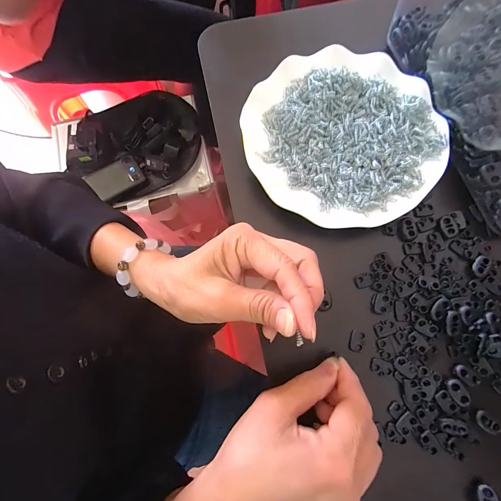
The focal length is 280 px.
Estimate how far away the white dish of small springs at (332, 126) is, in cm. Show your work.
Edge pixels: (242, 136), (449, 136)
True span ≈ 19.6 cm
Span in the image = 449 - 242 = 207 px
Distance = focal length · true span / span in the image = 280 · 19.6 / 207 = 26.5 cm
